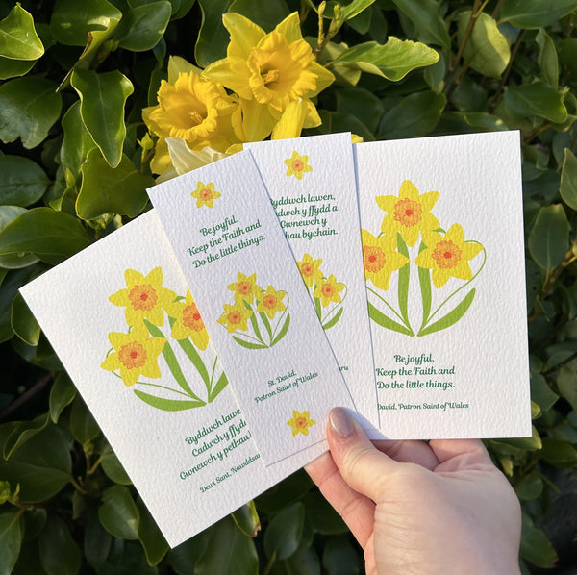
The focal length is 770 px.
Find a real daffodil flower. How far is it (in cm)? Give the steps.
Location: (270, 75)
Edge pixels: (237, 13), (299, 133)
Apparent size = √((299 − 237)² + (133 − 13)²) = 135 px
Actual size ≈ 6.7 cm
Depth = focal length × actual size / apparent size = 770 × 6.7 / 135 = 38.2 cm
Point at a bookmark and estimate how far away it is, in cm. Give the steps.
Location: (253, 302)
Edge pixels: (198, 169), (308, 446)
Apparent size = √((308 − 198)² + (446 − 169)²) = 298 px
Actual size ≈ 15.4 cm
Depth = focal length × actual size / apparent size = 770 × 15.4 / 298 = 39.8 cm
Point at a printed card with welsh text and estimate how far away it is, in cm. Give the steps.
Location: (154, 378)
Edge pixels: (85, 251), (226, 513)
Apparent size = √((226 − 85)² + (513 − 251)²) = 298 px
Actual size ≈ 15.2 cm
Depth = focal length × actual size / apparent size = 770 × 15.2 / 298 = 39.3 cm
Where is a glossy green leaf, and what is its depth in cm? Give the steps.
Location: (388, 58)
Edge pixels: (335, 61), (438, 57)
Apparent size = √((438 − 335)² + (61 − 57)²) = 103 px
Actual size ≈ 5.2 cm
Depth = focal length × actual size / apparent size = 770 × 5.2 / 103 = 38.9 cm
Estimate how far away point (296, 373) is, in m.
0.404
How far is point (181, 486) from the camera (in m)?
0.395
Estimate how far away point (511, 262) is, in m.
0.407
